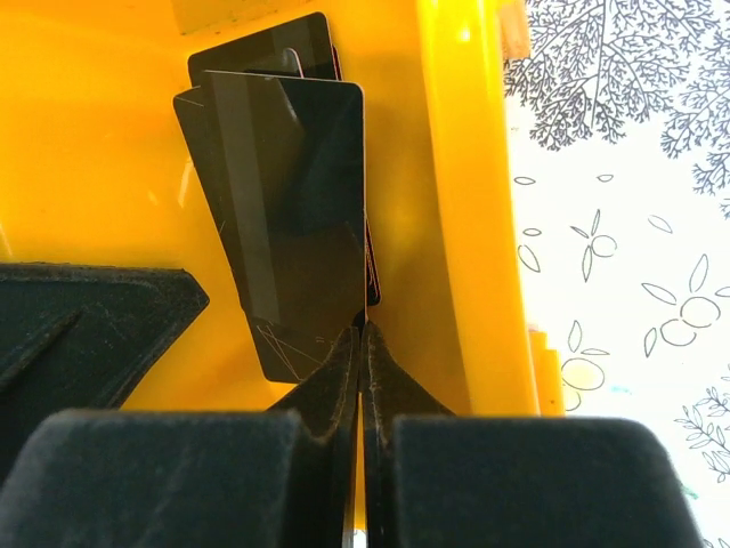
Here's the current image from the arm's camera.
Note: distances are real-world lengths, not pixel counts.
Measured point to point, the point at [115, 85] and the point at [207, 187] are 0.039 meters apart.
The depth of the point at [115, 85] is 0.124 meters.
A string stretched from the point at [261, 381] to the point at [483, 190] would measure 0.126 meters.
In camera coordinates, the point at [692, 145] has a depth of 0.115 meters.
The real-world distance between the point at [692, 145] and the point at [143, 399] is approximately 0.167 meters.
